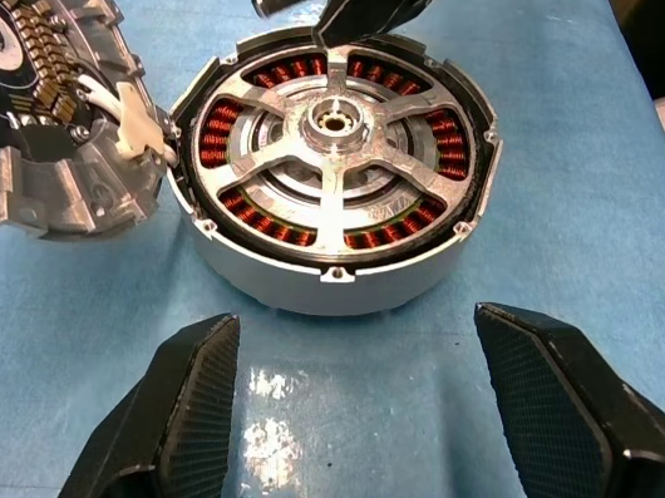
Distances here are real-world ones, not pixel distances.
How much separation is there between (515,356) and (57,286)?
0.118 meters

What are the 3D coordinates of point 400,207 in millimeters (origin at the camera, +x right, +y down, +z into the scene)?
(17, -10, 126)

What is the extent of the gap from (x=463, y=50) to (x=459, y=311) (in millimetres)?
114

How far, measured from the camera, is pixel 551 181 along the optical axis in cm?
17.4

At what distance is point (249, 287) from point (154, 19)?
13.3 cm

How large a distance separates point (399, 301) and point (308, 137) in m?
0.049

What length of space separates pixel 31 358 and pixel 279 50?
0.111 meters

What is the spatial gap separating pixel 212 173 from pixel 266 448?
0.070 meters

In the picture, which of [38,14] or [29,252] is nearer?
[38,14]

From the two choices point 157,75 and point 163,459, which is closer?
point 163,459

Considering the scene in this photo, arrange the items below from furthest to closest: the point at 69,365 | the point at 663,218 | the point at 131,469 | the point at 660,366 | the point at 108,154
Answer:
1. the point at 663,218
2. the point at 660,366
3. the point at 69,365
4. the point at 108,154
5. the point at 131,469

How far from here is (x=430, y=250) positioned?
121 mm

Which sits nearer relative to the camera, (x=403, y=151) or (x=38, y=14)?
(x=38, y=14)

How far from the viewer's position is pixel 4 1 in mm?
99

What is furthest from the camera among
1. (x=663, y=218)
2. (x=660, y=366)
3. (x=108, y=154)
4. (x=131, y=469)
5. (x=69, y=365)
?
(x=663, y=218)

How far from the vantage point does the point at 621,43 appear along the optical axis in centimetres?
21.9

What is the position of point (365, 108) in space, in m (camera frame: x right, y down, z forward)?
(0.009, -0.039, 0.137)

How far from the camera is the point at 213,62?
0.462ft

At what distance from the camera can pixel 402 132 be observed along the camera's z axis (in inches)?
5.46

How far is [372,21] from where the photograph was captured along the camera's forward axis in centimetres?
12.7

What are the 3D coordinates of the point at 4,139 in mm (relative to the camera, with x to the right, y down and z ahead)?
(-60, -20, 87)

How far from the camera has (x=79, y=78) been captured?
0.109 m

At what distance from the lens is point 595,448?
6.4 cm
